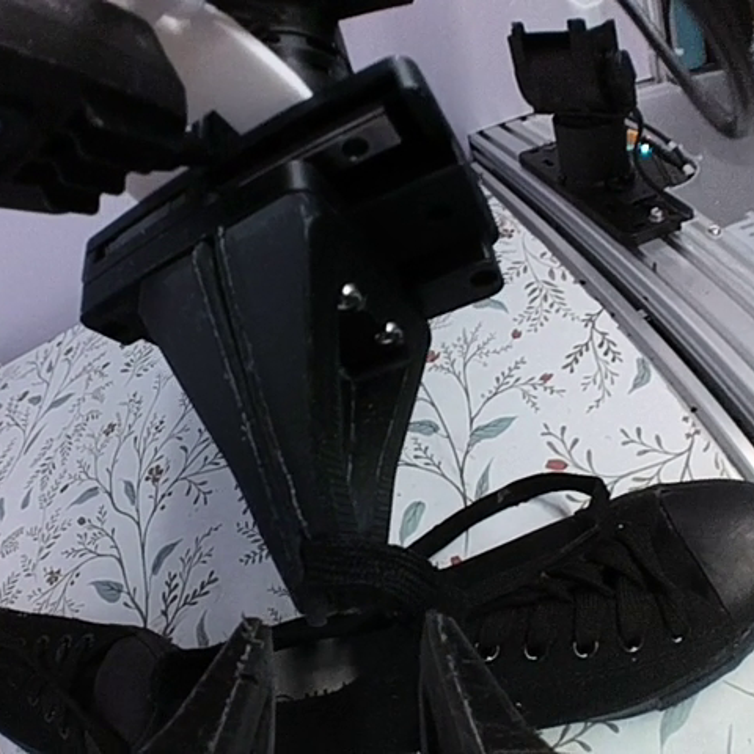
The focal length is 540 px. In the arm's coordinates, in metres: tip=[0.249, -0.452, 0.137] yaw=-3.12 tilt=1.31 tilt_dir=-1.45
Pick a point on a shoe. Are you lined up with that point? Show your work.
Shoe: pixel (62, 684)
Spot straight below the gripper: (465, 733)
Offset right in the image ~ -0.175 m
Offset up in the image ~ 0.014 m
Image right, in the arm's axes = (cos(yaw), sin(yaw)) = (cos(-3.12), sin(-3.12)) = (-1.000, -0.022)
Image up, in the arm's axes = (-sin(yaw), cos(yaw)) = (0.022, -1.000)
Move = offset right * image right + offset up * image up = -0.175 * (-1.000, -0.022) + 0.014 * (0.022, -1.000) = (0.175, -0.010) m
New position = tip + move = (0.249, -0.452) + (0.175, -0.010) = (0.424, -0.462) m
Distance to move = sqrt(0.175**2 + (-0.010)**2) = 0.175 m
Lined up (within 0.02 m)? 0.175 >= 0.02, so no
